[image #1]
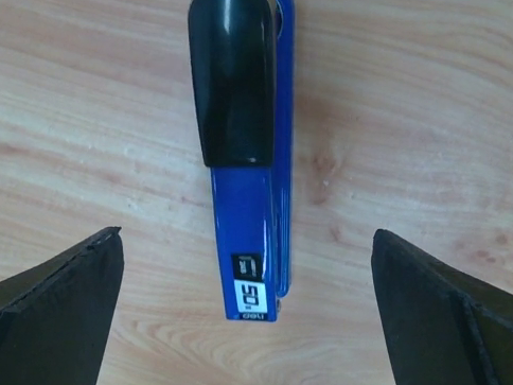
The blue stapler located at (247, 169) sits 17cm from the camera.
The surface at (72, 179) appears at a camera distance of 23cm.
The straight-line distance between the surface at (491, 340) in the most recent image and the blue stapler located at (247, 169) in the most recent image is 11cm.
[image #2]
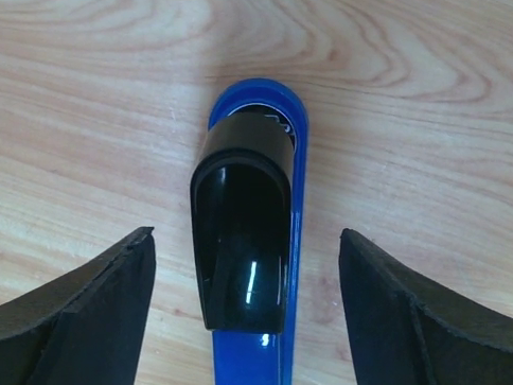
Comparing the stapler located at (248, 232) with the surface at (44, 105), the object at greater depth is the surface at (44, 105).
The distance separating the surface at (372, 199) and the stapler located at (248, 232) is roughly 8cm.
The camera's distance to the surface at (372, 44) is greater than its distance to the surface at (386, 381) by 6cm.
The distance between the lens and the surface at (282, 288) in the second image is 13cm.
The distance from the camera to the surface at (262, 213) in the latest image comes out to 12cm.
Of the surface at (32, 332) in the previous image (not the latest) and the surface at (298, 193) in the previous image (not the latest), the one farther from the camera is the surface at (298, 193) in the previous image (not the latest).
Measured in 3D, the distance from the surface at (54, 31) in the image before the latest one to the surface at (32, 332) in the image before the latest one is 17cm.
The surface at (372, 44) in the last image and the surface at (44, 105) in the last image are 13cm apart.
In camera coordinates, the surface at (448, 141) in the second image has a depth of 17cm.
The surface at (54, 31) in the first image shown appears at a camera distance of 21cm.
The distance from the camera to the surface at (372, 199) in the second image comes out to 18cm.
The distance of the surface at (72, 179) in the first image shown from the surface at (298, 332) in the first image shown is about 14cm.
